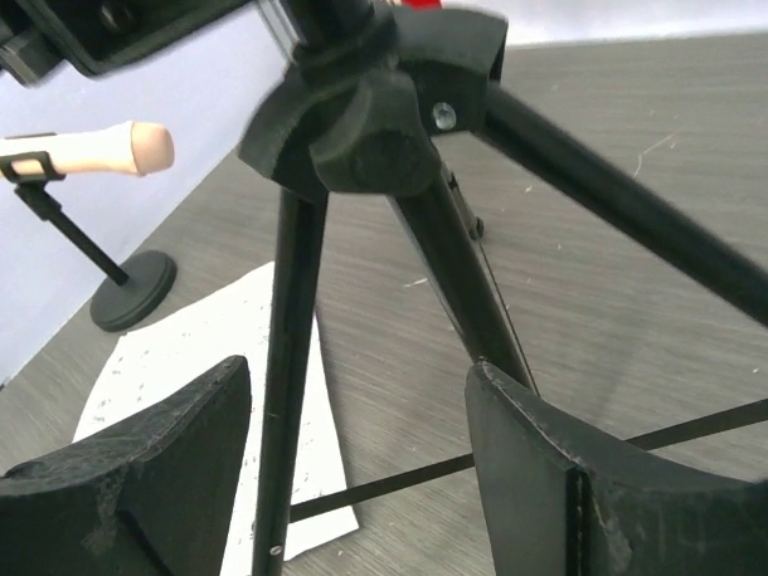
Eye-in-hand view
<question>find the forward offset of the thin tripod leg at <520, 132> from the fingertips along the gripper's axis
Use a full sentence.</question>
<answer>Moving straight along its axis, the tool tip reaches the level of the thin tripod leg at <520, 132> after 3.4 centimetres.</answer>
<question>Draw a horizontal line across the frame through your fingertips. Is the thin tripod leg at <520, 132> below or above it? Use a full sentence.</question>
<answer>The thin tripod leg at <520, 132> appears above the fingertips in the frame.</answer>
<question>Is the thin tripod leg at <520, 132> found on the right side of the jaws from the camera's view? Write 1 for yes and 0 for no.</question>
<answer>1</answer>
